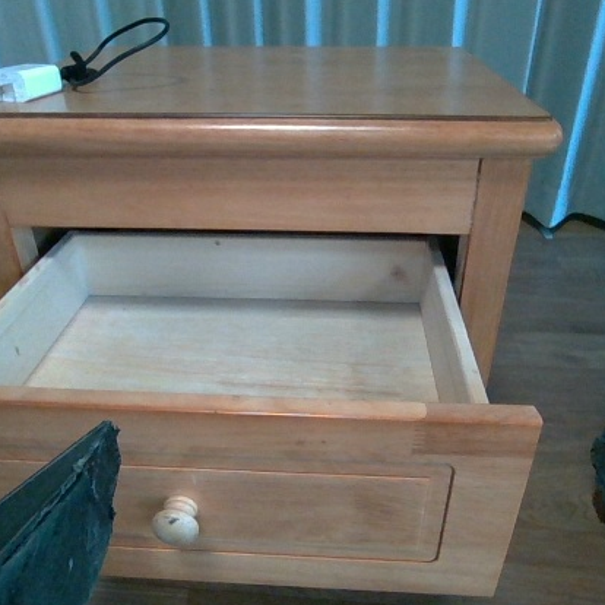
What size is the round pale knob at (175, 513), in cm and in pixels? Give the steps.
Real span ≈ 2.5 cm
Endpoints: (175, 496), (175, 545)
Apparent span = 545 − 496 = 49 px
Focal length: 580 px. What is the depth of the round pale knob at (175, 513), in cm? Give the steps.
Depth = focal length × real span ÷ apparent span = 580 × 2.5 ÷ 49 = 29.6 cm
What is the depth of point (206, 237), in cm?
54.1
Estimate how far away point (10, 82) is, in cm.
45.2
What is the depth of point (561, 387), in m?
0.912
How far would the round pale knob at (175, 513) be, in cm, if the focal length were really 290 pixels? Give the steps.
Depth = focal length × real span ÷ apparent span = 290 × 2.5 ÷ 49 = 14.8 cm
